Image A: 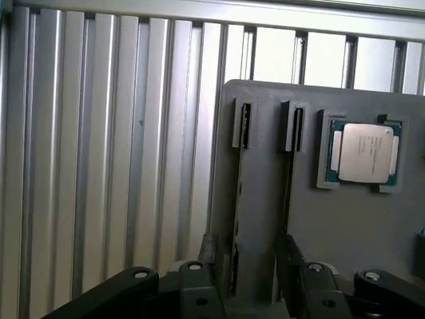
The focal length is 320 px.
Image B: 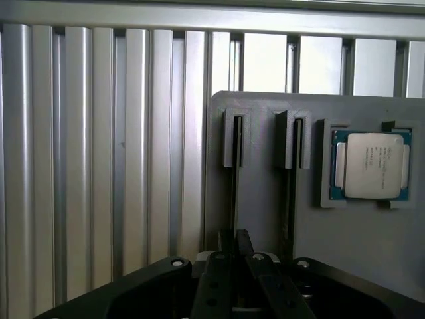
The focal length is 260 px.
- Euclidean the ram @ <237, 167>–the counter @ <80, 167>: 11 cm
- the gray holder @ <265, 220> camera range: 18 cm
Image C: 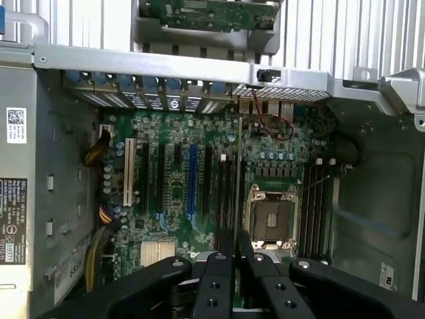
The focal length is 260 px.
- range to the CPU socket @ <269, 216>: 37 cm
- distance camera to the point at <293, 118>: 37 cm
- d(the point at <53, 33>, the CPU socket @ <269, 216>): 38 cm
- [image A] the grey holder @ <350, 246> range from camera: 24 cm
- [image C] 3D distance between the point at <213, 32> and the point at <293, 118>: 16 cm
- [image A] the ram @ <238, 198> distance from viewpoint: 22 cm
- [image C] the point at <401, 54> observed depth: 41 cm
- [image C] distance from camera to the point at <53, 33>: 34 cm
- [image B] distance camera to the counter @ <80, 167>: 18 cm
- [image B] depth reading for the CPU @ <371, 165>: 17 cm
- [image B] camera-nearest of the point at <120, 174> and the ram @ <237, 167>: The ram @ <237, 167>
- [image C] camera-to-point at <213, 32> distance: 36 cm
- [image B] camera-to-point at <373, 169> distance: 17 cm
